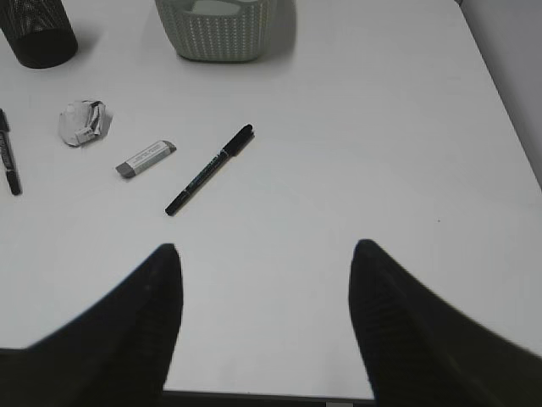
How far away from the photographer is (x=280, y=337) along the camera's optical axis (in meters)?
0.332

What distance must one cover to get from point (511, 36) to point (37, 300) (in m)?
0.598

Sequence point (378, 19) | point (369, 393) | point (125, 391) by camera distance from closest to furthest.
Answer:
point (125, 391) < point (369, 393) < point (378, 19)

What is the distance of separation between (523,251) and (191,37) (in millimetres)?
424

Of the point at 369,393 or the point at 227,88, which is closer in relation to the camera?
the point at 369,393

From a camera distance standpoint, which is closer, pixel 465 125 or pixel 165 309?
pixel 165 309

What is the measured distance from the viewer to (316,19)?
1.984 feet

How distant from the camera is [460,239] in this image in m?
0.388

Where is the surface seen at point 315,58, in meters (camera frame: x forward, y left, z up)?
(0.551, -0.057, 0.172)

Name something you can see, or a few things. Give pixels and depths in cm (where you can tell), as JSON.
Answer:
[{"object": "black mesh pen holder", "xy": [38, 29]}, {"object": "green basket", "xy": [222, 29], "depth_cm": 49.2}]

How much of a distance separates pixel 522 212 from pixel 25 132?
0.525m

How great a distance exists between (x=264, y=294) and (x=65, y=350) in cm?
29.1

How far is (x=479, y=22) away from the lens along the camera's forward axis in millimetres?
606

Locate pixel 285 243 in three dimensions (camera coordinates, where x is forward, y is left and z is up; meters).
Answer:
(0.382, -0.012, -0.052)

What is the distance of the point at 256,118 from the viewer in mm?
483

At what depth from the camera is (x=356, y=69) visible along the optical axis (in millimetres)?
538

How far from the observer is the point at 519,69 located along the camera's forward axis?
1.659 feet

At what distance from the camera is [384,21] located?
604 millimetres
